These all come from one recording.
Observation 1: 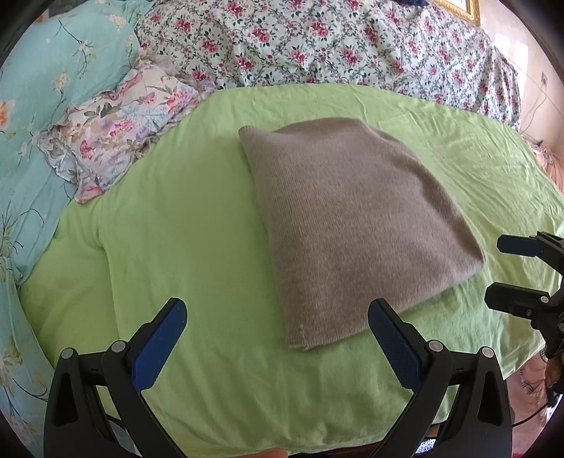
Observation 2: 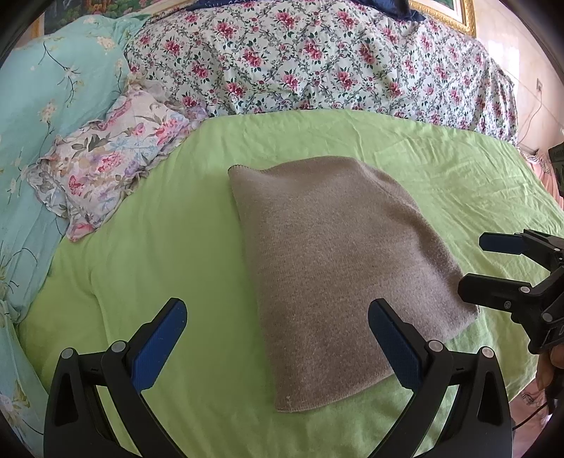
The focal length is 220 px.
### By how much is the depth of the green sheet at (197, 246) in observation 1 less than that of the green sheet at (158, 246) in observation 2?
0.050 m

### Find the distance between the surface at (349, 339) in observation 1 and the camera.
around 0.162 m

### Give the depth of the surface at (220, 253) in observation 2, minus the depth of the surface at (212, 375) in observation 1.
0.114 m

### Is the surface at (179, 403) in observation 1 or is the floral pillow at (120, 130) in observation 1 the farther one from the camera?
the floral pillow at (120, 130) in observation 1

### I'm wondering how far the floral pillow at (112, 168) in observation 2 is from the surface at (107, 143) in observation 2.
around 0.068 m

